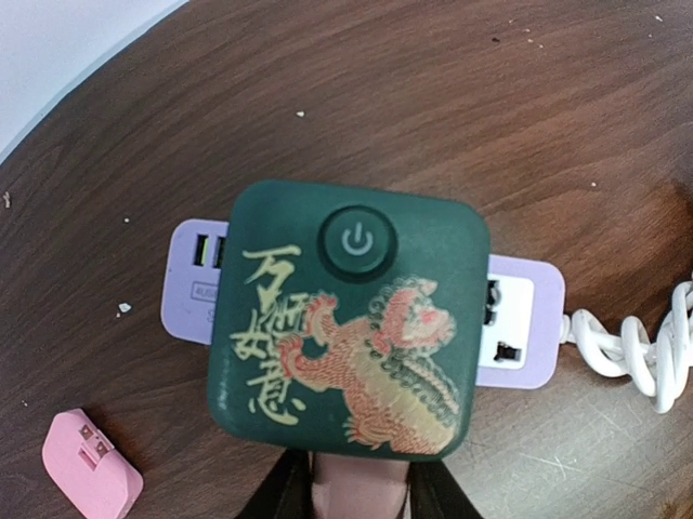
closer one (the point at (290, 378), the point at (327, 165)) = the point at (290, 378)
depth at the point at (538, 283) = 125 mm
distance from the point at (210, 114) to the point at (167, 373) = 139 mm
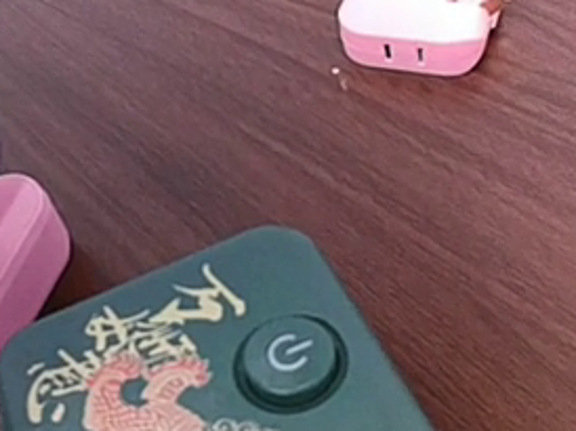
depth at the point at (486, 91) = 245 mm
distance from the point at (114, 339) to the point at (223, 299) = 17 mm
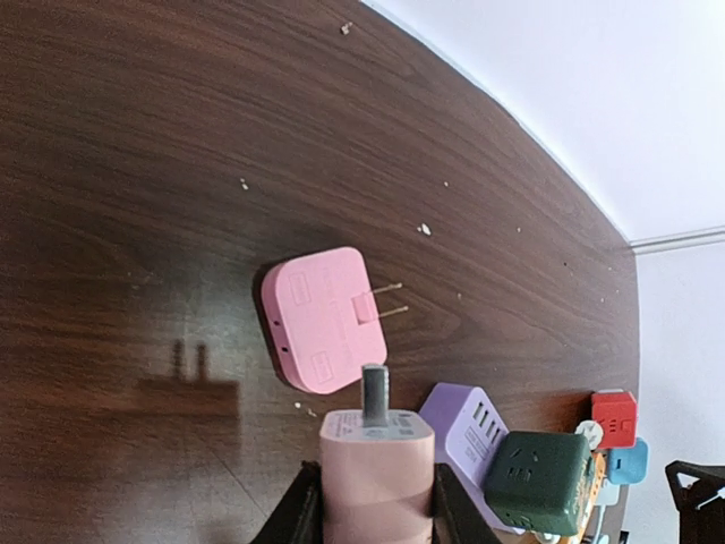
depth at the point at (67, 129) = 119 mm
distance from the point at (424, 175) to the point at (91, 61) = 220 mm
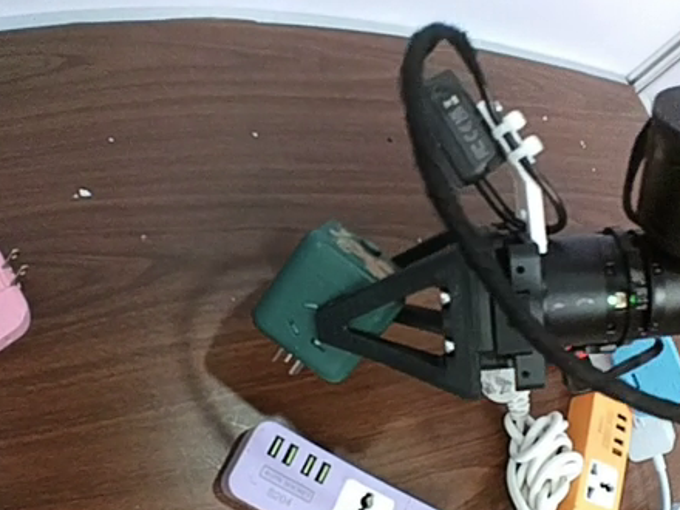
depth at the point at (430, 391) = 358 mm
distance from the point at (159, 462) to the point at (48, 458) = 68 mm
